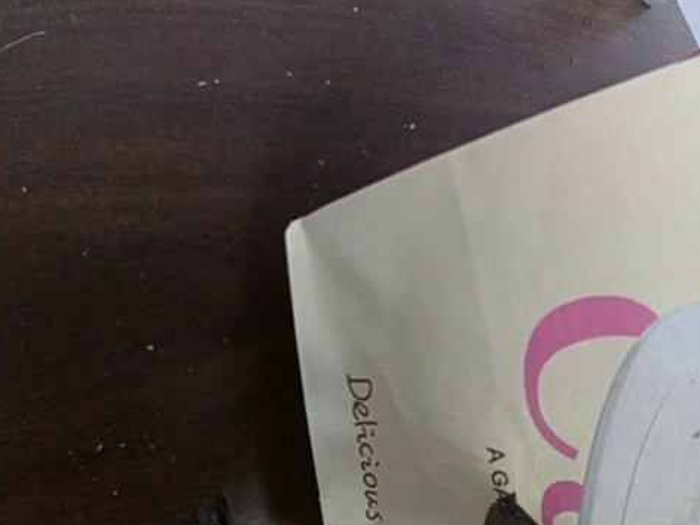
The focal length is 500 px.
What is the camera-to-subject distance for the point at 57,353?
0.384 feet

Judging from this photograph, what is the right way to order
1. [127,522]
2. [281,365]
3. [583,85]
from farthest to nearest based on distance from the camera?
[583,85]
[281,365]
[127,522]

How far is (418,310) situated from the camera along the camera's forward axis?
0.110 m

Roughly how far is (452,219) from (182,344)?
0.083 meters

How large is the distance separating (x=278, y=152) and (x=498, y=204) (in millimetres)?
92

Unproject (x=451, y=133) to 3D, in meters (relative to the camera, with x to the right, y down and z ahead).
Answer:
(0.044, -0.056, 0.209)

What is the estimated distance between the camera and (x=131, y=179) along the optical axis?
13.7 centimetres

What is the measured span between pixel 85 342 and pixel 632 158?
0.134m

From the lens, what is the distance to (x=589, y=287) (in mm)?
80

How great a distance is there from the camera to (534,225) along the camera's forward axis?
0.089m

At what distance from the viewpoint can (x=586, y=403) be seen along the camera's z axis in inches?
3.16

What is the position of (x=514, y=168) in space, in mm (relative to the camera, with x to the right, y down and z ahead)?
(32, -18, 91)

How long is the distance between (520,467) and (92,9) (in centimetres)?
18.2

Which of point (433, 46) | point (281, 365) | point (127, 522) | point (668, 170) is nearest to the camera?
point (668, 170)

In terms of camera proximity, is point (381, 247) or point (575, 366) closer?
point (575, 366)

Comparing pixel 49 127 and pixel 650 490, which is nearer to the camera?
pixel 650 490

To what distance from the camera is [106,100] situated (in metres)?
0.137

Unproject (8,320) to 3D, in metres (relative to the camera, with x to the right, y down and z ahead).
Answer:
(-0.091, 0.015, 0.112)

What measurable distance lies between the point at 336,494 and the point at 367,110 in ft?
0.450

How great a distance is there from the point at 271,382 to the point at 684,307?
11.4 centimetres

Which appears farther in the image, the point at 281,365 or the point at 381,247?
the point at 281,365

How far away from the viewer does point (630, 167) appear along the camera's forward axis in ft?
0.243

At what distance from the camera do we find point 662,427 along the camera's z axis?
70 millimetres
